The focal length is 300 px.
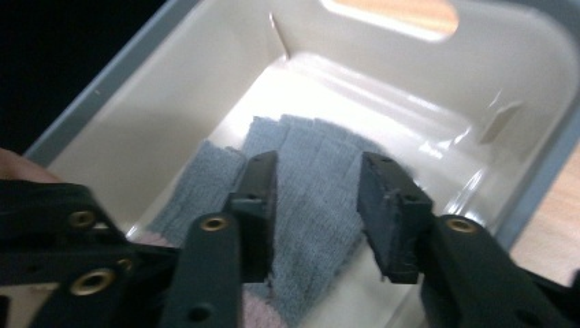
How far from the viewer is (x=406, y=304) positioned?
0.150 m

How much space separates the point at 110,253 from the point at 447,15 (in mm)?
165

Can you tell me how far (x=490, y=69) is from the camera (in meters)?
0.138

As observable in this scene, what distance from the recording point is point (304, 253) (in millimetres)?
159

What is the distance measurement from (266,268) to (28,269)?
0.179 ft

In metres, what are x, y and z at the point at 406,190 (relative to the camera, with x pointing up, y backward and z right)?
(-0.007, -0.077, 0.030)

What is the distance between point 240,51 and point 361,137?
0.111m

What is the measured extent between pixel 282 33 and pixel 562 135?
0.186 metres

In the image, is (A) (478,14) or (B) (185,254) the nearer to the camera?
(B) (185,254)

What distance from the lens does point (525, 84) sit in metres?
0.126

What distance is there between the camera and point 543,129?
0.108m

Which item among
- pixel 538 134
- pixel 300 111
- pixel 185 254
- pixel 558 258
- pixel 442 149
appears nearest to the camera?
pixel 185 254

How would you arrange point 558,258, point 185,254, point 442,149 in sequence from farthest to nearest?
1. point 442,149
2. point 558,258
3. point 185,254

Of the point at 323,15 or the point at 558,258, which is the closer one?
the point at 558,258

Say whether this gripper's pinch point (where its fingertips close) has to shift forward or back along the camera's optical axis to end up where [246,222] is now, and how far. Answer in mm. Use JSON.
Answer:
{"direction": "back", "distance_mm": 36}

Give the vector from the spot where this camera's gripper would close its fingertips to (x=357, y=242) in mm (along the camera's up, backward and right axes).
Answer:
(-36, -49, 28)

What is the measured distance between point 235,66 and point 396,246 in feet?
0.610

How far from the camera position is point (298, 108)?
21.8 cm

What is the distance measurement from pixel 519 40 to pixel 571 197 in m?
0.089

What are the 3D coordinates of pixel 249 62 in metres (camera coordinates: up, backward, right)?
(0.078, -0.229, -0.031)

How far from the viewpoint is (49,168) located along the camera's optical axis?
164 millimetres

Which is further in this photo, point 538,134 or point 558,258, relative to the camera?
point 558,258

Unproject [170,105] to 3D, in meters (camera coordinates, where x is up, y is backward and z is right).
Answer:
(0.039, -0.198, -0.079)

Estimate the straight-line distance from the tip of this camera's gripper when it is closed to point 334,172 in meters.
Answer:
0.063

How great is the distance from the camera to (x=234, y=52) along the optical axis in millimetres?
215

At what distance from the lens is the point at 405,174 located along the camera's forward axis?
8.5 cm

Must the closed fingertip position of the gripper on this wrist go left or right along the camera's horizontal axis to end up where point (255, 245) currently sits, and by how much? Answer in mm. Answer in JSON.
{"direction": "left", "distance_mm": 18}
